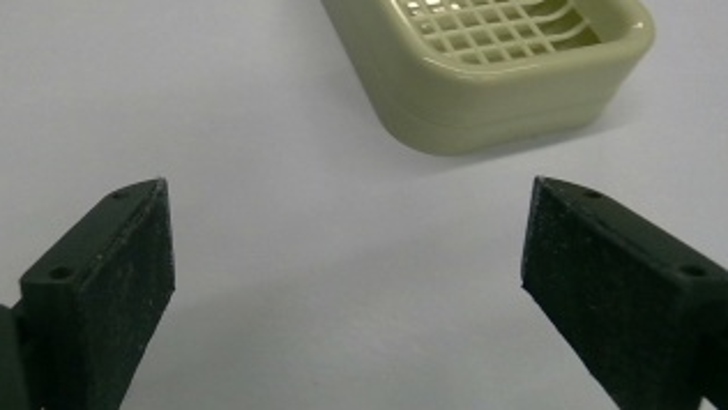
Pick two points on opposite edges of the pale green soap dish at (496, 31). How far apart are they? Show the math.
Actual size ≈ 10.0 cm
Edge pixels: (337, 28), (653, 28)
Apparent size = 653 - 337 = 316 px
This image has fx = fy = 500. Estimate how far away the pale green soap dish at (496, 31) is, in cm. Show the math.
Distance from the camera = focal length · actual size / apparent size = 500 · 10.0 / 316 = 15.8 cm
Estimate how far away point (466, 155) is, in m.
0.16
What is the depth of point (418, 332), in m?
0.13
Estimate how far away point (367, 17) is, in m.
0.16
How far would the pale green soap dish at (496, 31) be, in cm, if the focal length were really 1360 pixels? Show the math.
Distance from the camera = focal length · actual size / apparent size = 1360 · 10.0 / 316 = 43.0 cm
